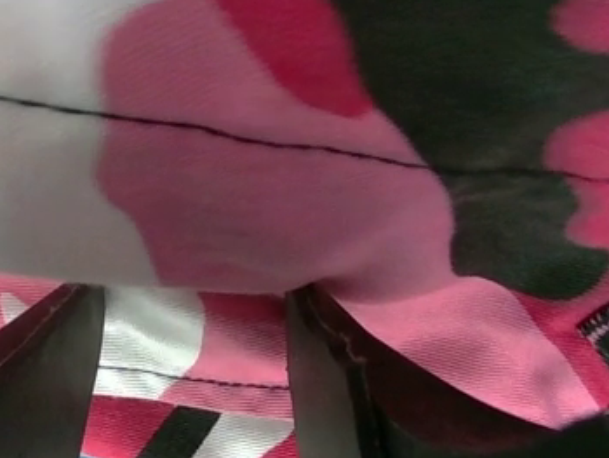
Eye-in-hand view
Between point (324,79) and point (550,288), what's closest to the camera?
point (324,79)

Between point (254,331) and point (458,13), what's closest to the camera?
point (458,13)

Point (173,159) — depth in m? Digits only.
0.105

Please tell me the depth of point (432,185) as seen from the camera. Report lengths in m. Digits only.
0.116

